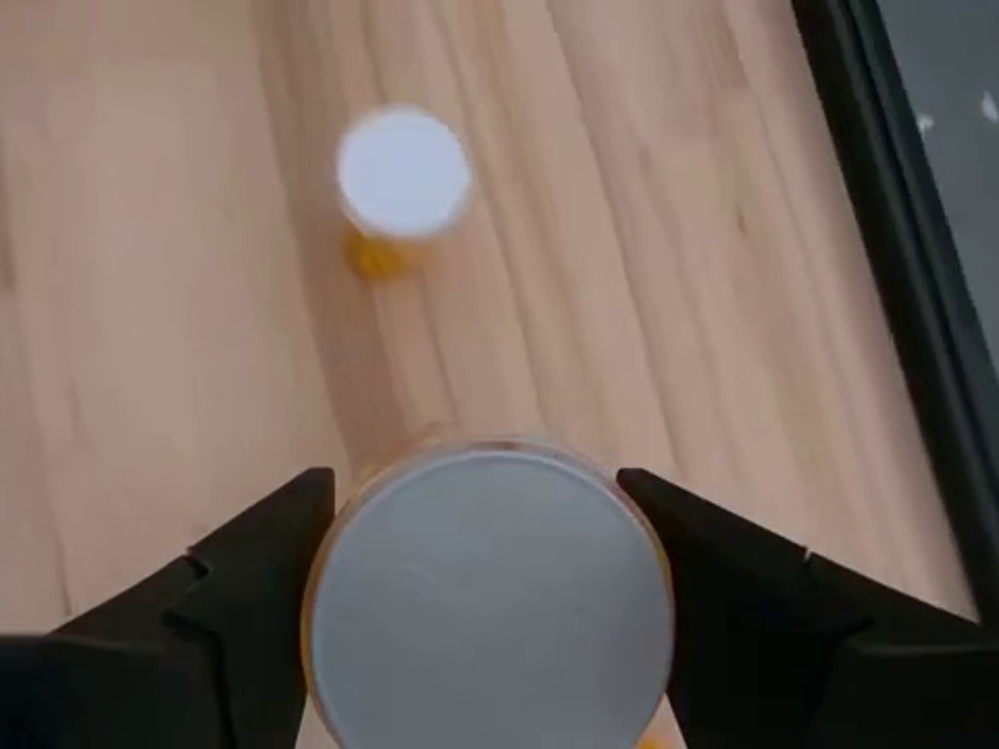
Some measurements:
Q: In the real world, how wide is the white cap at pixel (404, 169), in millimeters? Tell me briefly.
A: About 46 millimetres, judging by the image.
